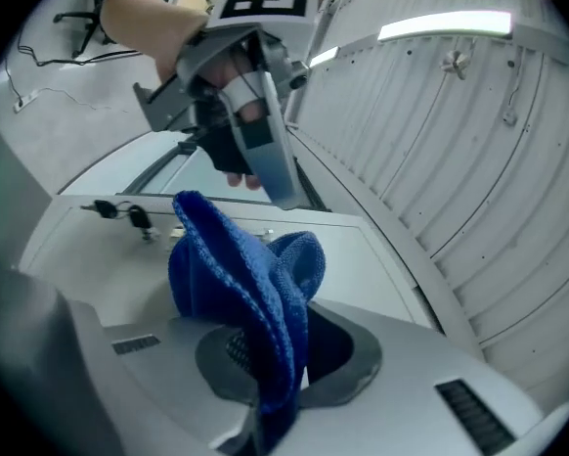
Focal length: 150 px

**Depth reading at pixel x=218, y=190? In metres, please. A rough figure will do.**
1.58

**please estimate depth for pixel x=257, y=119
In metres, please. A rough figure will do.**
0.08

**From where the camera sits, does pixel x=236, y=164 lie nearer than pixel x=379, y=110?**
Yes.

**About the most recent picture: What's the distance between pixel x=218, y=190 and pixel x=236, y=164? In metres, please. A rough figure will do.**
1.65

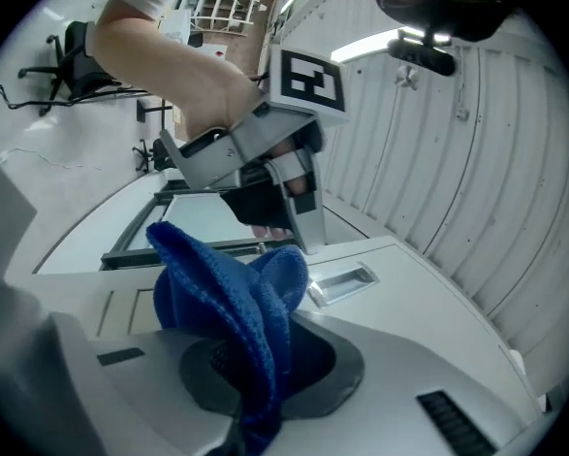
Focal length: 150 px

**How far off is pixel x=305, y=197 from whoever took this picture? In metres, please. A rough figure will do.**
0.12

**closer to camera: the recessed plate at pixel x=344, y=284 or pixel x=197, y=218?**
recessed plate at pixel x=344, y=284

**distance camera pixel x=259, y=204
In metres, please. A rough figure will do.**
0.15

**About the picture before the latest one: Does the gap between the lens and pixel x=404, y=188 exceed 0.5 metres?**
Yes.

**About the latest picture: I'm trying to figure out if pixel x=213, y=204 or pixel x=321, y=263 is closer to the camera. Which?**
pixel x=321, y=263

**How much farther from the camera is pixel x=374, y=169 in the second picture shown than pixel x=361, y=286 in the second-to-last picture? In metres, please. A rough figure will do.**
1.16

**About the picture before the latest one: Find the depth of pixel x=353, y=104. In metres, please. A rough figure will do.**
1.56

